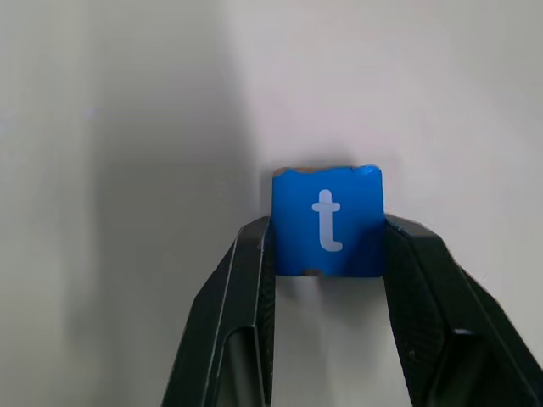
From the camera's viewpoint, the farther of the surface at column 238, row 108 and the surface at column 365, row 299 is the surface at column 238, row 108.
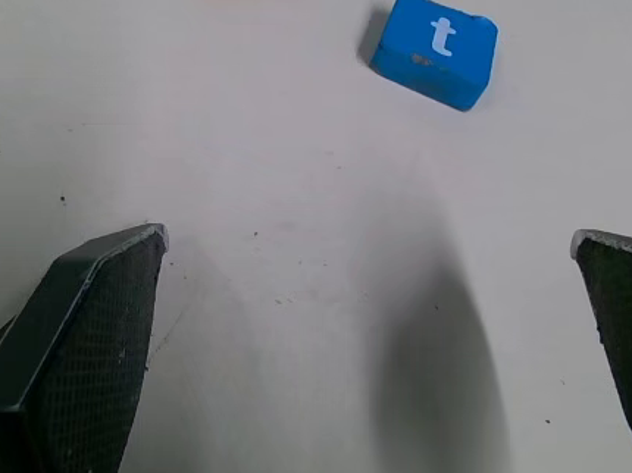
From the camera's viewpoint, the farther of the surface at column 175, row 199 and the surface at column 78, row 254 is the surface at column 175, row 199.
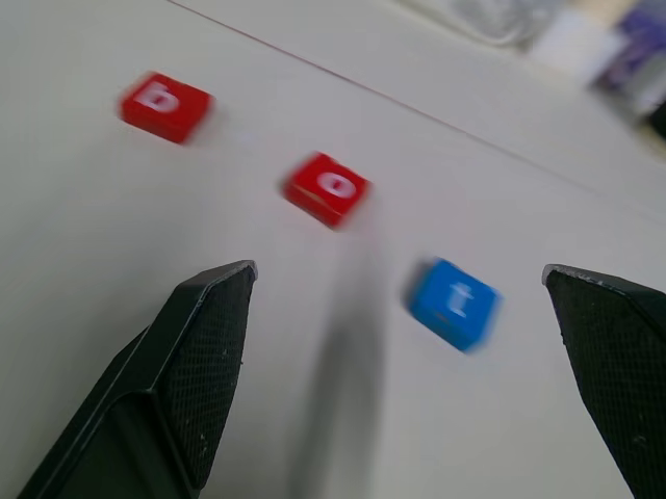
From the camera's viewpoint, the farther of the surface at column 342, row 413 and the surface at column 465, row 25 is the surface at column 465, row 25.
